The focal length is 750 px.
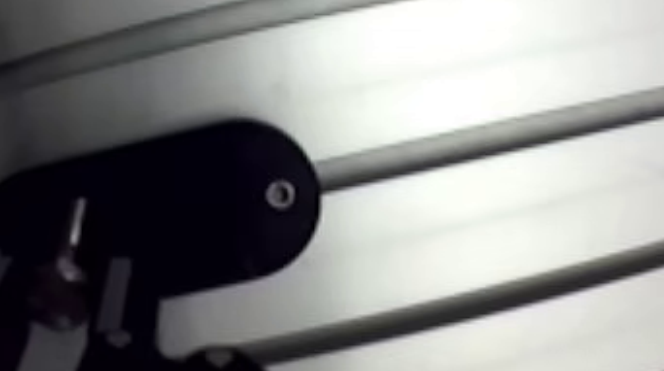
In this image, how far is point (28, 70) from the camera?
20.5 cm

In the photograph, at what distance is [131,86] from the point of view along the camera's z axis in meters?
0.20

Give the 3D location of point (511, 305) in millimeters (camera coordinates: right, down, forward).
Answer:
(59, 38, 235)

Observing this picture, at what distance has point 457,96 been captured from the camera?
0.709ft

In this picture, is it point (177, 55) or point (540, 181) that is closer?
point (177, 55)

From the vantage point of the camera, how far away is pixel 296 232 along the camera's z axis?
0.21 meters

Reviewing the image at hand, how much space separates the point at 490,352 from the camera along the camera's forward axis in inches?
9.24

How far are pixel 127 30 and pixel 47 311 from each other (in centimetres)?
8.4

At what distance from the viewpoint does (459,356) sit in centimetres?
23.4

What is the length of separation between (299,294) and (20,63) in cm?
10.9

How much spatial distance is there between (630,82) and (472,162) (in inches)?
2.31

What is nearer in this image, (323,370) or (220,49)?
(220,49)

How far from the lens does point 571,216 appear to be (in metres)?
0.23

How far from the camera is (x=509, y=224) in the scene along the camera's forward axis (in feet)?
0.74

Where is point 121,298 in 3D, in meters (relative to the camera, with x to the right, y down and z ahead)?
(-0.044, 0.024, 0.152)

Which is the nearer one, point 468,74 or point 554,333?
point 468,74

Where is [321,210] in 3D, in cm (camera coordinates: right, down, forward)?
(-0.3, 0.7, 21.9)

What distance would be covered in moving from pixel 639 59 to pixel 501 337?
9.9 cm

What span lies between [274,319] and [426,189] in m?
0.06

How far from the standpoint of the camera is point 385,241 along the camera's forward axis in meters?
0.22
